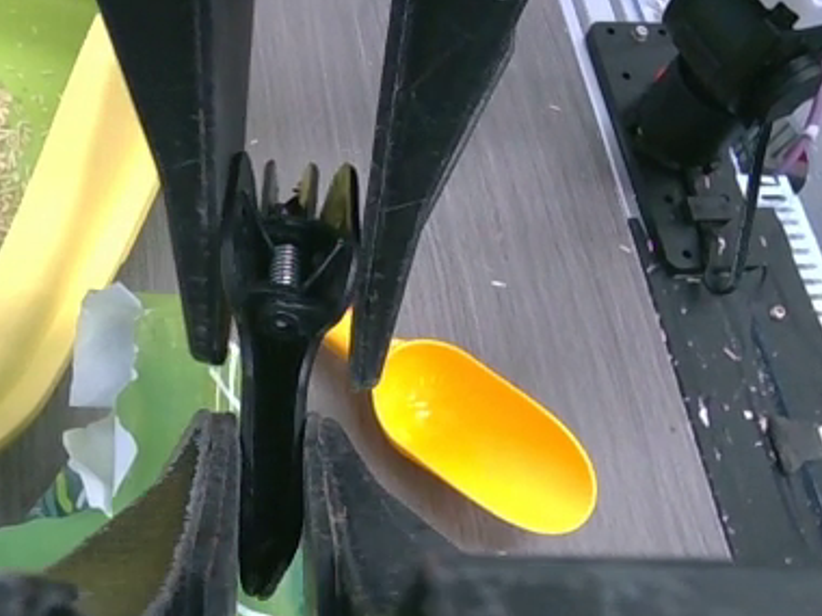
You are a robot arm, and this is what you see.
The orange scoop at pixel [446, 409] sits 30.7 centimeters from the gripper's fingertips.
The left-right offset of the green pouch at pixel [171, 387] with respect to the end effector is 3.0 centimeters to the left.
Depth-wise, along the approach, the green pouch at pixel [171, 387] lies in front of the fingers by 6.6 centimeters.
